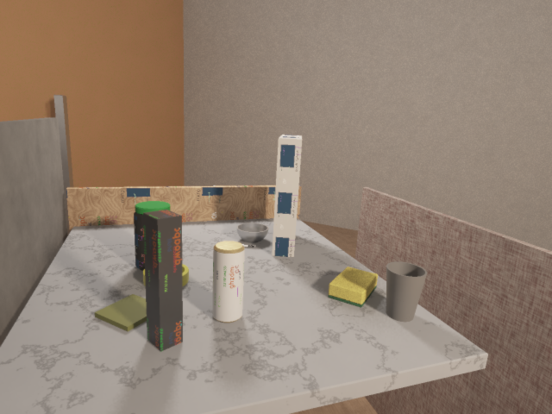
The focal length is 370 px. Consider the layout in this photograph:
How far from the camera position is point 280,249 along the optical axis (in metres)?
0.94

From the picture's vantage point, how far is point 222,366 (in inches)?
20.61

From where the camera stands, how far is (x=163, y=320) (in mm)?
538

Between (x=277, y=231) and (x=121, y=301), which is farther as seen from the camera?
(x=277, y=231)

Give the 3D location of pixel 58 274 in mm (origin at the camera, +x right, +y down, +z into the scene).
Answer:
(-463, 144, 777)

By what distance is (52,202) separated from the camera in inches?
37.02

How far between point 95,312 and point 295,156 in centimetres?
53.4

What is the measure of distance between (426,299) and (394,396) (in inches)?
16.17

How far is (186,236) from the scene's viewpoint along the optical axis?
1.06m

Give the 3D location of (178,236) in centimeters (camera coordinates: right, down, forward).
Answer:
(-14.0, 4.3, 52.7)

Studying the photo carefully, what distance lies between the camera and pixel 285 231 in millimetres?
931

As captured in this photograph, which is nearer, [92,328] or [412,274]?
[92,328]

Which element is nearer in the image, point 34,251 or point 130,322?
point 130,322

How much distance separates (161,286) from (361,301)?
0.38 meters

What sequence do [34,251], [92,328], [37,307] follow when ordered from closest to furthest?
[92,328], [37,307], [34,251]

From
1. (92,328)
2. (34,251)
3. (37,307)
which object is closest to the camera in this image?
(92,328)

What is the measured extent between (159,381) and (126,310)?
0.19 metres

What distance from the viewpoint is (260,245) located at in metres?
1.02

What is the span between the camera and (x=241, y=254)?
61.0 cm

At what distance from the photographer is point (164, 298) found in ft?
1.74

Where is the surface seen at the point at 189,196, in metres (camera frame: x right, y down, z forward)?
(-0.281, -0.035, 1.184)

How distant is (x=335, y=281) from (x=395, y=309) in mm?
128

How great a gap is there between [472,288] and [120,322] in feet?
2.76
